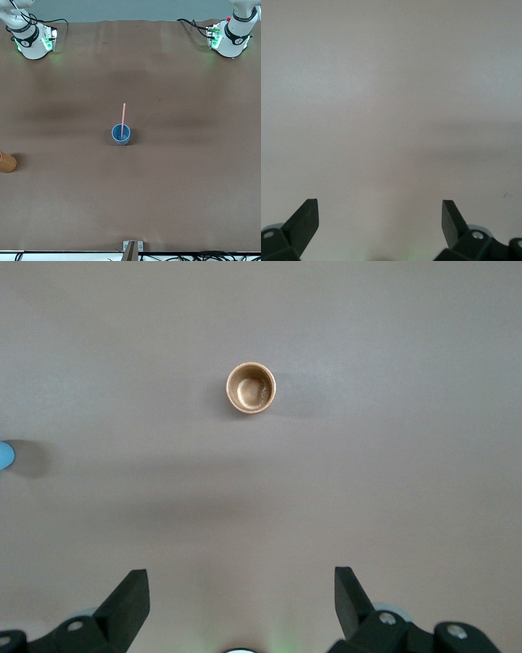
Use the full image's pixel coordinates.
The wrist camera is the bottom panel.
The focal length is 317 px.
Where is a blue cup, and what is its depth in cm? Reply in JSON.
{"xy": [3, 455], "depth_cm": 62.3}
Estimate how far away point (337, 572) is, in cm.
14.6
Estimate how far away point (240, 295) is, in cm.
60.4
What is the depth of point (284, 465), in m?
0.654
